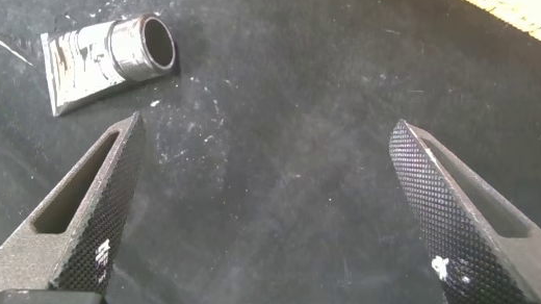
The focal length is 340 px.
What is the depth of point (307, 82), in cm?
26.4
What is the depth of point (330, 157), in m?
0.262
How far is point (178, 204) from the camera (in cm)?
29.1
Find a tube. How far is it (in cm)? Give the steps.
Position in the image: (109, 60)
Edge pixels: (103, 23), (115, 89)
Span in the image = √((115 − 103)² + (89 − 23)²) = 67 px
Actual span ≈ 5.0 cm
Depth = focal length × actual span ÷ span in the image = 340 × 5.0 ÷ 67 = 25.4 cm
